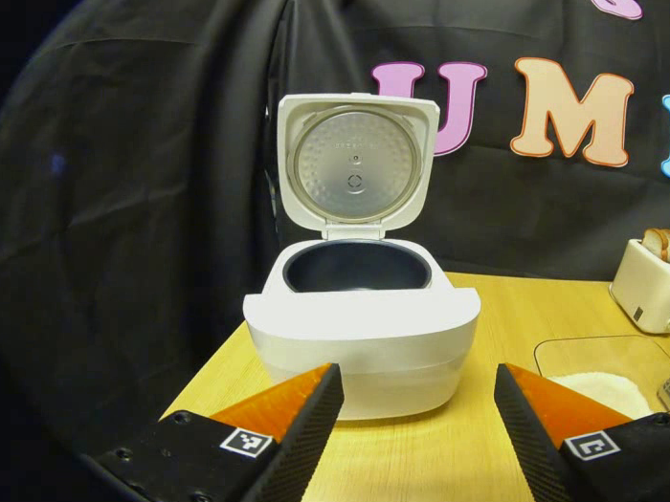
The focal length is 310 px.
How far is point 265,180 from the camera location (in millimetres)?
820

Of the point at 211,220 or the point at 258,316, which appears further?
the point at 211,220

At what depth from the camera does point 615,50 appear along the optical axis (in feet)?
1.107

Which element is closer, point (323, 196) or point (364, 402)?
point (364, 402)

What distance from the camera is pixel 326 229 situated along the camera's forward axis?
477 millimetres

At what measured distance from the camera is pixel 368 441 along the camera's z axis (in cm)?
27.3

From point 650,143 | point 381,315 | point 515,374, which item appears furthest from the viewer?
point 650,143

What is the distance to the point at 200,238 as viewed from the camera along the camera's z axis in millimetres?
683

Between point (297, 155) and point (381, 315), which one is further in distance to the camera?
point (297, 155)

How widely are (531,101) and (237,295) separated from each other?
0.927 meters

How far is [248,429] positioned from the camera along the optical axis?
0.089 meters

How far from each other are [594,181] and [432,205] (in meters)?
0.427

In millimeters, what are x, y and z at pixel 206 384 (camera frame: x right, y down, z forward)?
(-190, 201, 358)

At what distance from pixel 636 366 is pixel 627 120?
64.2 centimetres

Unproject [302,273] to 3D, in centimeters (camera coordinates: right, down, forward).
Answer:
(-4.5, 3.5, 42.1)

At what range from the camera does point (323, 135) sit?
0.399 m

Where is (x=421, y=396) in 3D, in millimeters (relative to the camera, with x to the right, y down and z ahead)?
(75, 165, 264)

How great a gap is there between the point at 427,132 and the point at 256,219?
0.567 m

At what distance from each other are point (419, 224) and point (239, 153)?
0.510 metres

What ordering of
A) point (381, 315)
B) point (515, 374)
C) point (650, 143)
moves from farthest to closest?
point (650, 143) → point (381, 315) → point (515, 374)

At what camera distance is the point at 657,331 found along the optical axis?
31.1 cm

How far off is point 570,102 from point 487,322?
1.974 feet

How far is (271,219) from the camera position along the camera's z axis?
2.839ft
